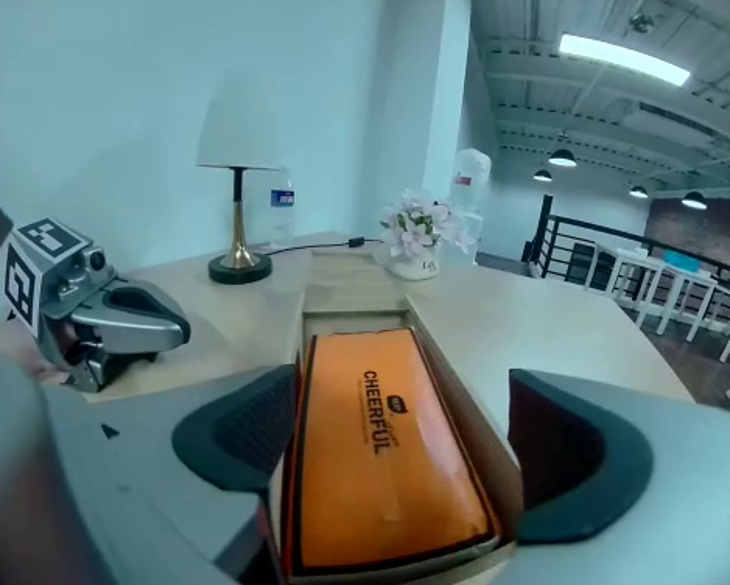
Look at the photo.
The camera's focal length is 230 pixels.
Point (413,296) sits 45.2 cm from the camera.
The estimated depth of point (282,349) from the camera is 29.4 cm.
The camera sees point (495,413) at a depth of 21.0 cm.
